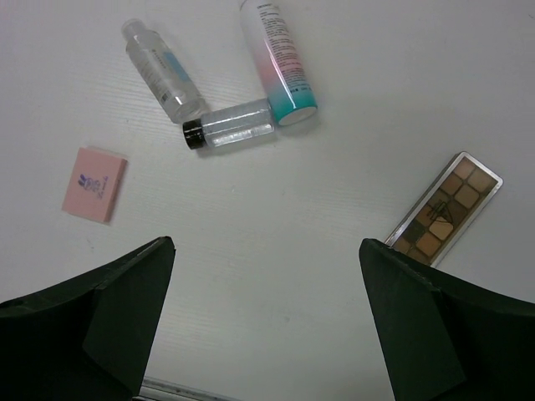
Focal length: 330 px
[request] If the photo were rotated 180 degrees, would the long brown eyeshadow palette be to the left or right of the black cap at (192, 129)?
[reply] left
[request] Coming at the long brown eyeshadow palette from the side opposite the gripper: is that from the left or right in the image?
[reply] right
